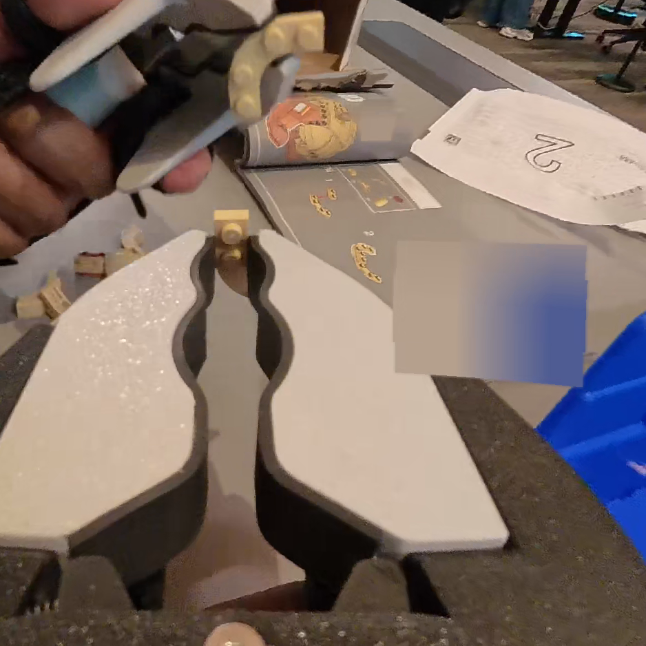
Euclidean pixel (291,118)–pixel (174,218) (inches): 4.1
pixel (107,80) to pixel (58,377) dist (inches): 5.3
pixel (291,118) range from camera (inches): 13.4
